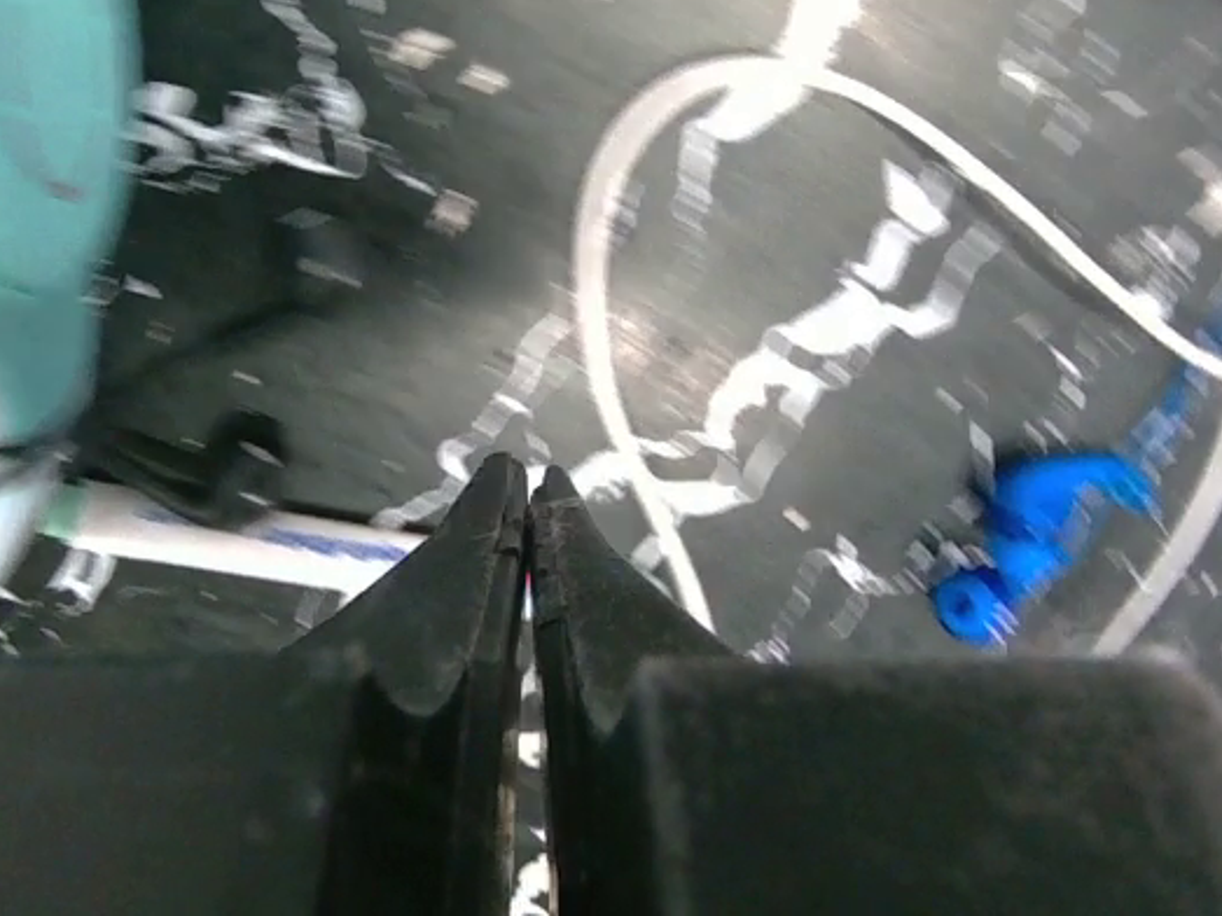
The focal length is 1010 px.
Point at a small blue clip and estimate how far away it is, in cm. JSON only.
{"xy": [1043, 484], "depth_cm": 20.5}
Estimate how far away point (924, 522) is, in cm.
21.8
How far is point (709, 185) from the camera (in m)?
0.18
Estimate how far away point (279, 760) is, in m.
0.03
